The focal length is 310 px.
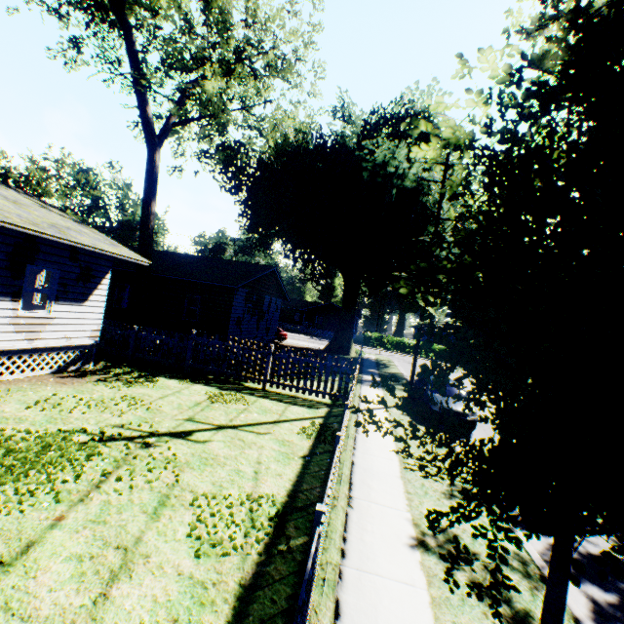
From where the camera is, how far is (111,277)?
20.3 m

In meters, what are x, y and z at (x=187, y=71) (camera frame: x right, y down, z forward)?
(-8.54, -16.50, 21.42)

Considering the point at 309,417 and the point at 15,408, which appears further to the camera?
the point at 309,417

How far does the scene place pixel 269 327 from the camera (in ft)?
87.1

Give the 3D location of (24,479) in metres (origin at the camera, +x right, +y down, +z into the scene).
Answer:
(-4.75, 2.77, 5.16)

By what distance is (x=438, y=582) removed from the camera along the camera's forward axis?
171 inches

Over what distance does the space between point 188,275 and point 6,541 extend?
51.4ft

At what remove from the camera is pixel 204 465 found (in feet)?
21.5

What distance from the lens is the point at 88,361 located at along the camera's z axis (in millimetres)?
12250

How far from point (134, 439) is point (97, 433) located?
86cm

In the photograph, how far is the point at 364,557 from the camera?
4.59 m

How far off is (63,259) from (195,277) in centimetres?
775

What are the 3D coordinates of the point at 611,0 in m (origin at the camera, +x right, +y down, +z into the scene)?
(2.30, -2.39, 2.39)

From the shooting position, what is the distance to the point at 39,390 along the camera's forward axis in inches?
362

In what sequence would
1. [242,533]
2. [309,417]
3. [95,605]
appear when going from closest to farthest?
[95,605]
[242,533]
[309,417]

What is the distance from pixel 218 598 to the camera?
3695 mm

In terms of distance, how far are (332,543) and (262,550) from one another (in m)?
1.06

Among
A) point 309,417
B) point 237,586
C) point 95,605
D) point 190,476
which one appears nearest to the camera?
point 95,605

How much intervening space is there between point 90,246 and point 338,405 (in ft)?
34.7

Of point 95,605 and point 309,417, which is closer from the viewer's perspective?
point 95,605

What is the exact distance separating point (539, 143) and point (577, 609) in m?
6.06

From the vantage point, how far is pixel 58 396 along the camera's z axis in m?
8.98

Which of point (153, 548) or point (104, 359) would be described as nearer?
point (153, 548)
